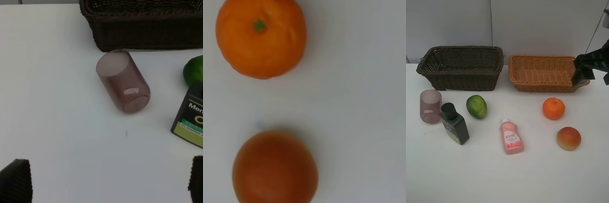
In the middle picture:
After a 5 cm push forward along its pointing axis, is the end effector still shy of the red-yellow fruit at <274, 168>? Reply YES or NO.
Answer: YES
